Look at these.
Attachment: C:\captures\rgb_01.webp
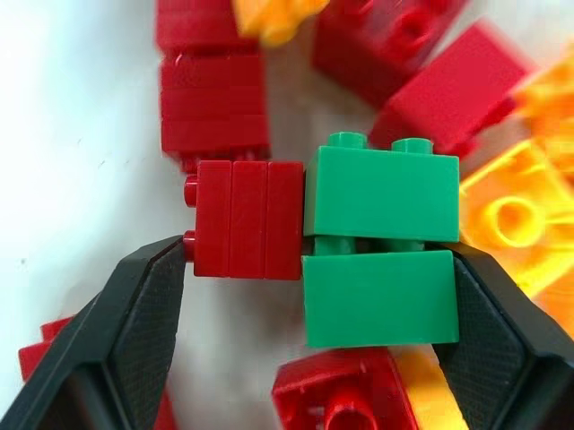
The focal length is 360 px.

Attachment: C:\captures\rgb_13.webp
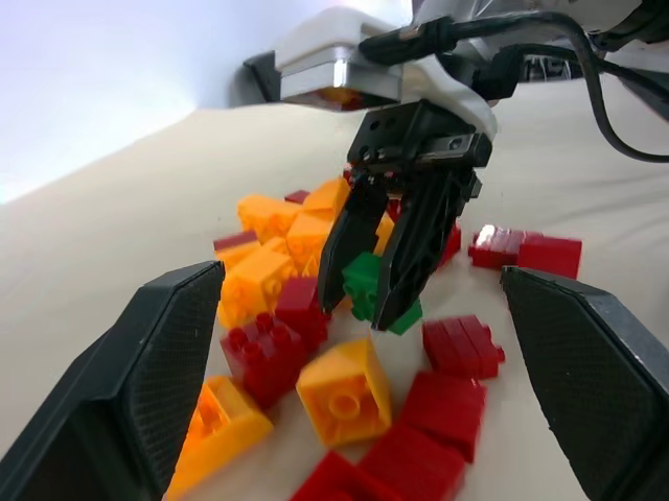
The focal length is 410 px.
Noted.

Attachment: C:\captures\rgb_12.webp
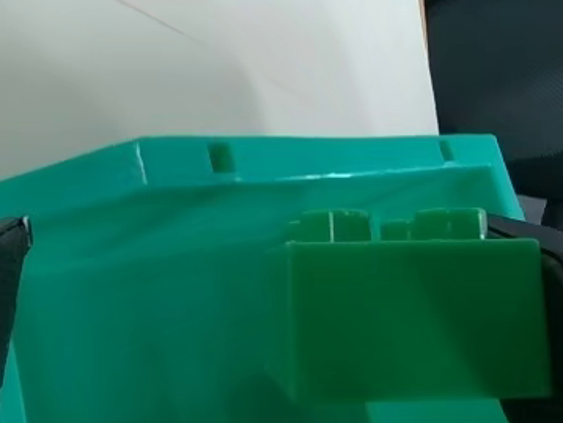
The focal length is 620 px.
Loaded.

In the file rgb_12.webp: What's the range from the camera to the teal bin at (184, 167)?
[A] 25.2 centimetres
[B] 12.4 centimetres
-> [B] 12.4 centimetres
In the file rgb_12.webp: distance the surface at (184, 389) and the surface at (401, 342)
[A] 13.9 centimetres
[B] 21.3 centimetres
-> [A] 13.9 centimetres
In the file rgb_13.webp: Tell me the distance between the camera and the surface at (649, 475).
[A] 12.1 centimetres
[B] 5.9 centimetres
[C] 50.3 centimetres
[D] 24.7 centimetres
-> [B] 5.9 centimetres
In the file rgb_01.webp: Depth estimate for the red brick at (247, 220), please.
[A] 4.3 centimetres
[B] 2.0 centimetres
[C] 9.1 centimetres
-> [C] 9.1 centimetres
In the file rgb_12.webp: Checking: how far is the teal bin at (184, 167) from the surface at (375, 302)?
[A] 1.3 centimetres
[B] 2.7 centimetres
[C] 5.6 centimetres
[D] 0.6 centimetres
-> [C] 5.6 centimetres
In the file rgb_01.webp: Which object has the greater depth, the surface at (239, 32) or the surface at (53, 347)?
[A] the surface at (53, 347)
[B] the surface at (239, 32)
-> [B] the surface at (239, 32)
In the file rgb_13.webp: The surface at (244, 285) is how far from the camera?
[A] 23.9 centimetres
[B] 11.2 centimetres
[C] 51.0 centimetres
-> [A] 23.9 centimetres
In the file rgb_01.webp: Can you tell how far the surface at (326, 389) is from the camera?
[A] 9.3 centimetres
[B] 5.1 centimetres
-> [A] 9.3 centimetres
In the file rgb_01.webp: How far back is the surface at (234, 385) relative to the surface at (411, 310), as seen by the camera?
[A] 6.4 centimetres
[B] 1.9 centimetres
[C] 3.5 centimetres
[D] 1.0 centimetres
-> [C] 3.5 centimetres
